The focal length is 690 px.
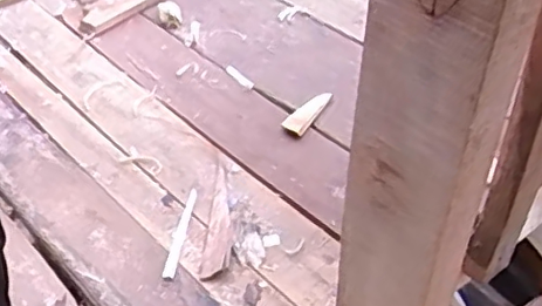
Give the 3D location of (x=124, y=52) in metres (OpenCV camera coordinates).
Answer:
(-0.213, -0.147, 1.007)

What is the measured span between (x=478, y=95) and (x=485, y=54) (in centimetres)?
2.7

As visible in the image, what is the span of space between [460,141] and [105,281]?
388 mm

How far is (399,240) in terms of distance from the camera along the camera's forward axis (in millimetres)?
518

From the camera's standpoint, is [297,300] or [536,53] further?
[297,300]

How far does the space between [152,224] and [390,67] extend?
384mm

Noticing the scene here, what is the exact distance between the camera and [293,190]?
30.86 inches

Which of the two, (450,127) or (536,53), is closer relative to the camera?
(450,127)

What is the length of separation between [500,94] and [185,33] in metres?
0.724

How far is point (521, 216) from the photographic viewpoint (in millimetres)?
725

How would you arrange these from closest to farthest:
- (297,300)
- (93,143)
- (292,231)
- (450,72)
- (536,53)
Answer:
(450,72)
(536,53)
(297,300)
(292,231)
(93,143)

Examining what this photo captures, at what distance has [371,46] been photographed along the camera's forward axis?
450mm

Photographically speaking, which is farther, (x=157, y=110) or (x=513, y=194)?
(x=157, y=110)

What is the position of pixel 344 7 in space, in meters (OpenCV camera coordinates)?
(0.121, -0.238, 1.152)

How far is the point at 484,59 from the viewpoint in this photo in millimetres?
388

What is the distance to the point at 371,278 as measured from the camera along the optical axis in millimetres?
568

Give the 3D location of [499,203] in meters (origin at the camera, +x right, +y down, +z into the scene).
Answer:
(0.226, 0.050, 0.696)

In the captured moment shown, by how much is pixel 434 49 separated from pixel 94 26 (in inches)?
30.48

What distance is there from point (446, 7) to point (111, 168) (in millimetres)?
523

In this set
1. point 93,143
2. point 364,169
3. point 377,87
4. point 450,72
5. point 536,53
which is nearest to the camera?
point 450,72

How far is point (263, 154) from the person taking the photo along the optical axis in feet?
2.722

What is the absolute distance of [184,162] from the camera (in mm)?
817

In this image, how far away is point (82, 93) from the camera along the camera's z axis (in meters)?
0.929
